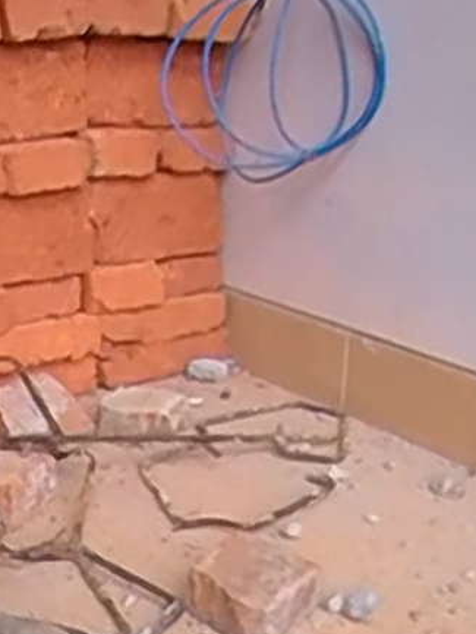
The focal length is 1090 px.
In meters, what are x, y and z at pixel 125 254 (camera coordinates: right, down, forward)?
(-0.127, -0.070, 1.232)

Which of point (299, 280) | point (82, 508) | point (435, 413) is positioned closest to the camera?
point (82, 508)

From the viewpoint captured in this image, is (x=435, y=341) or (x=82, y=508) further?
(x=435, y=341)

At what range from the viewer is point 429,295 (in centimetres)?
115.0

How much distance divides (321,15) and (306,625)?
1.890 feet

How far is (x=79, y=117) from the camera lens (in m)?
1.132

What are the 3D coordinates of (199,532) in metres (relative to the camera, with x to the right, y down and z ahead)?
(-0.033, 0.188, 0.948)

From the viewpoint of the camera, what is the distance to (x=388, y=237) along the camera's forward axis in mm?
1151

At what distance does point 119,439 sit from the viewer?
111.7 centimetres

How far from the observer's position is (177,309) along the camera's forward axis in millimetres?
1298

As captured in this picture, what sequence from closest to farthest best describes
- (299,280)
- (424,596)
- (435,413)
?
1. (424,596)
2. (435,413)
3. (299,280)

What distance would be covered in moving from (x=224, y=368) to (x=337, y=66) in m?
0.391

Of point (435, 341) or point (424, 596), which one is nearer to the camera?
point (424, 596)

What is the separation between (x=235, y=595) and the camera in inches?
31.79

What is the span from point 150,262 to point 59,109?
215 mm

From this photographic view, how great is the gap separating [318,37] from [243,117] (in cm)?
11.6

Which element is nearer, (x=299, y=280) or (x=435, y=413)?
(x=435, y=413)

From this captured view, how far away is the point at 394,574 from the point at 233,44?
555 mm

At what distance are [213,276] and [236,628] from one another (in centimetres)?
57.2

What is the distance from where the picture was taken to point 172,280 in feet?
4.203

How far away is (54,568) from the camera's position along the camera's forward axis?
897 millimetres

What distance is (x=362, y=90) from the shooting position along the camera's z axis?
3.534 feet

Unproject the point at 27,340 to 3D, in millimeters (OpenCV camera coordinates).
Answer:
(-229, 25, 1176)
